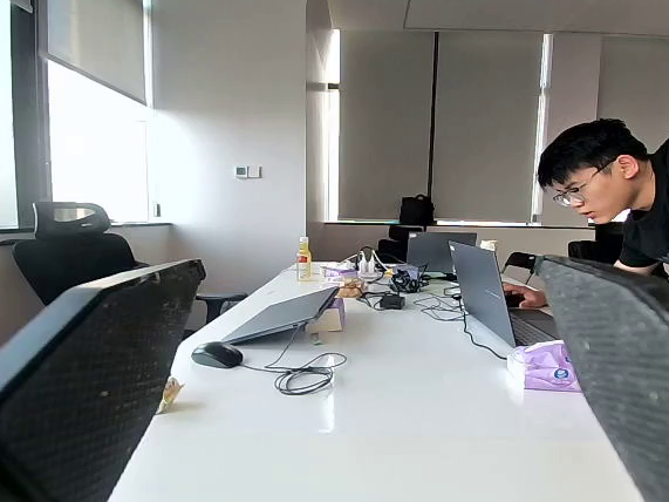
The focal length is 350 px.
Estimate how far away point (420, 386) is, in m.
0.637
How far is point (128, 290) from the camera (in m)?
0.065
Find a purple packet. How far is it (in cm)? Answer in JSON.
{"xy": [540, 366], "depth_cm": 63.0}
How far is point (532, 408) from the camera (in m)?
0.573
